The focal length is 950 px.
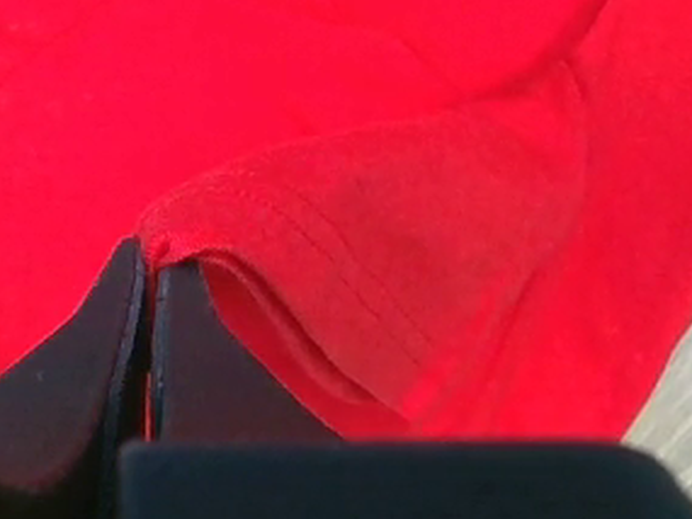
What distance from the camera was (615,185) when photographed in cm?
31.9

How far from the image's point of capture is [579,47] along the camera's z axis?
0.327 m

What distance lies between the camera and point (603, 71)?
324 mm

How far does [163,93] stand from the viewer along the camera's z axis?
1.082 feet

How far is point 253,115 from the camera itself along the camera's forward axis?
1.074 feet

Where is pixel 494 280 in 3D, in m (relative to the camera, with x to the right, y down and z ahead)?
(0.039, 0.005, 0.269)

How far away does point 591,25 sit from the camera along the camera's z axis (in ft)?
1.074

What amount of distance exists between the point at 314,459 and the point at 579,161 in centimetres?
29.4

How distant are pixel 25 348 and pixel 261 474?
12.67 inches

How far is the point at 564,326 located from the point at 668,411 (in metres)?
0.045

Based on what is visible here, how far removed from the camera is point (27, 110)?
0.331 m

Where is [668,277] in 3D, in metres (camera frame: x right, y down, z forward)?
(0.100, 0.005, 0.318)

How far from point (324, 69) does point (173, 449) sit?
0.298m

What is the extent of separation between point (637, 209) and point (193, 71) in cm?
15.3

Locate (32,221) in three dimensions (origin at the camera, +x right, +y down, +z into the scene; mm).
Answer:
(-113, -13, 333)

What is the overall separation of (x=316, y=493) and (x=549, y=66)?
1.019 feet

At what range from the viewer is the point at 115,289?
11.8 centimetres

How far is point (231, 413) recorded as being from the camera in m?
0.084
